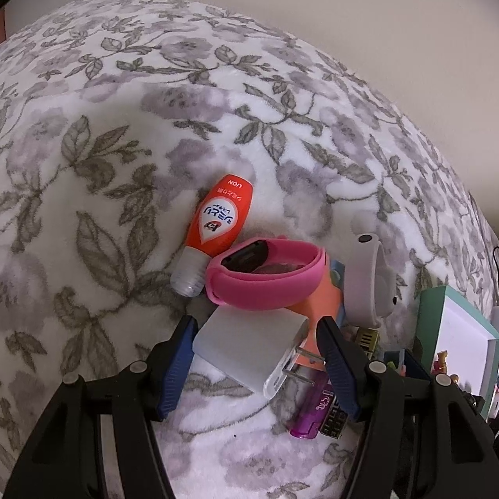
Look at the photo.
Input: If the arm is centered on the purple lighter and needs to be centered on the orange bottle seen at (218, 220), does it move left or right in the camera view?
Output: Left.
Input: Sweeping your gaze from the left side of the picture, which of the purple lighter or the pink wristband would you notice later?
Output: The purple lighter.
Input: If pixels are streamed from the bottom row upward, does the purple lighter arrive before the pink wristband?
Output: Yes.
